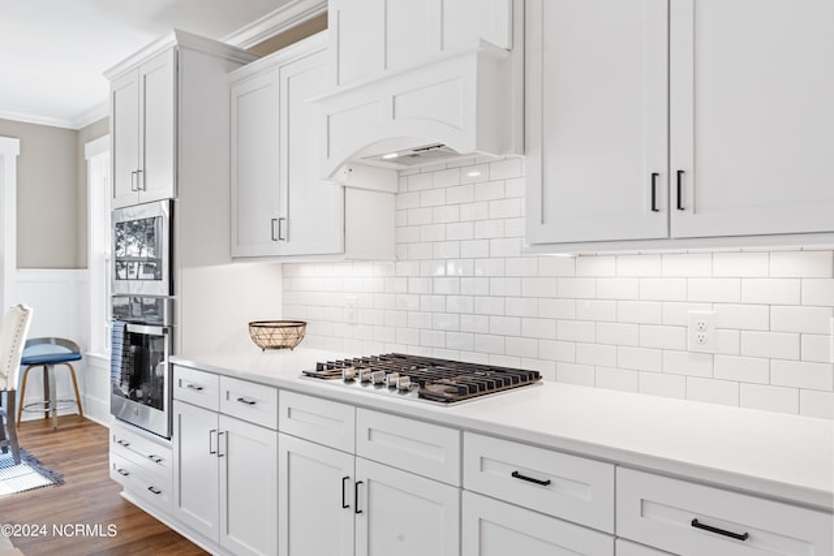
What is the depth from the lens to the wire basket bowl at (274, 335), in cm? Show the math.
Edge pixels: (248, 333), (305, 331)
Real size across the view ≈ 28.9 cm
Size in pixels = √((305 - 248)² + (333 - 331)²) = 57 px
Focal length ≈ 620 px
Depth = focal length · real size / size in pixels = 620 · 28.9 / 57 = 314.4 cm
